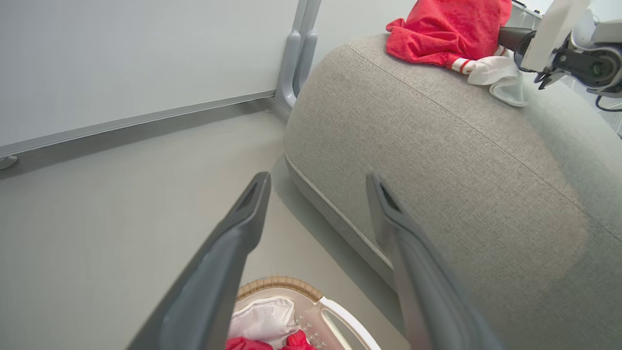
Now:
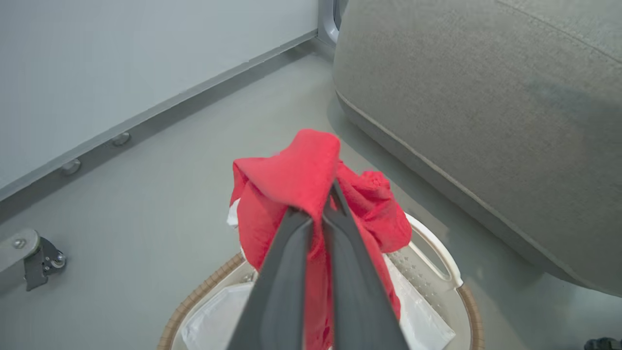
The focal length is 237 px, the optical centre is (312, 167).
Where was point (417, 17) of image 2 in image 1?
[371, 105]
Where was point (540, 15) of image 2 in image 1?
[477, 127]
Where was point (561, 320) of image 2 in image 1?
out of view
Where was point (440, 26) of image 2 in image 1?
[391, 118]
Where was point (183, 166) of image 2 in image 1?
[80, 211]
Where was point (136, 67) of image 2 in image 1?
[52, 83]
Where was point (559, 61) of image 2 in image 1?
[493, 169]
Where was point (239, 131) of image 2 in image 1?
[167, 178]
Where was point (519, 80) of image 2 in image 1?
[458, 181]
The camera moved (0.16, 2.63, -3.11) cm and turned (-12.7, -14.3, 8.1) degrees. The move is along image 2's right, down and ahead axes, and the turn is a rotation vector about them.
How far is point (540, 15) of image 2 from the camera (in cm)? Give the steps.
In image 1: (477, 127)
Lens distortion: too large to triangulate
Depth: about 21.7 cm
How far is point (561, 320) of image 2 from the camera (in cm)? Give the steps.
In image 1: out of view, so can't triangulate
Depth: about 36.8 cm
